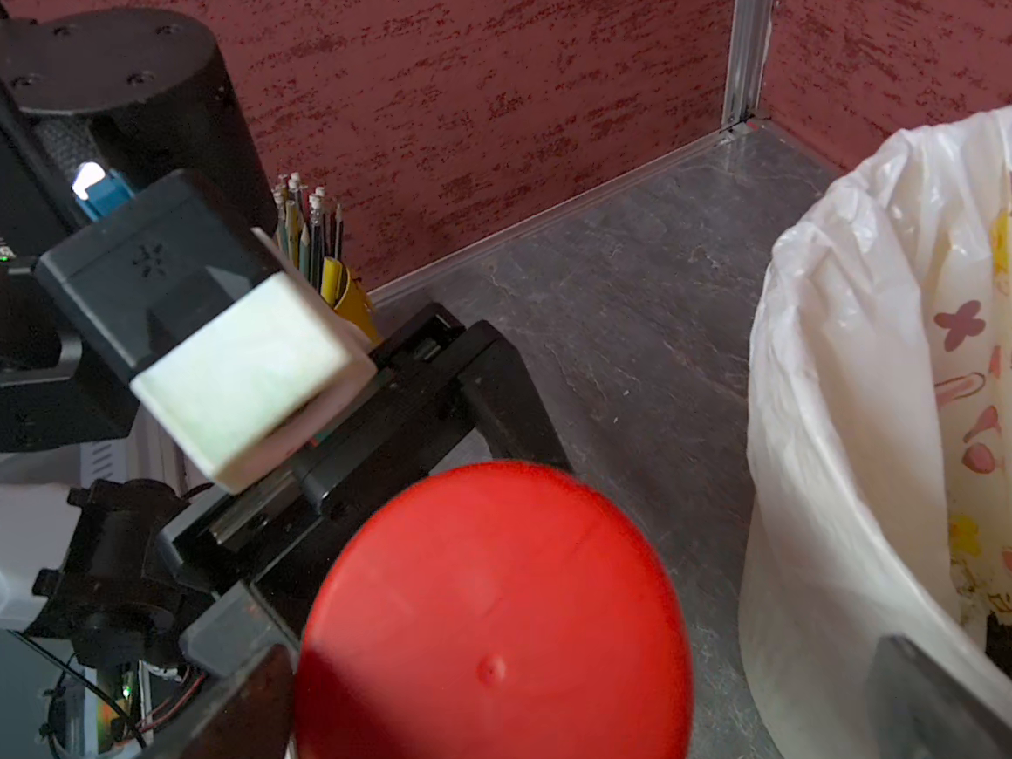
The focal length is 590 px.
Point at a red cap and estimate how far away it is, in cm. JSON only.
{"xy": [495, 657], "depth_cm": 9.1}
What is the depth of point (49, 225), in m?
0.165
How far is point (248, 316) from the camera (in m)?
0.118
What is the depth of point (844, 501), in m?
0.159
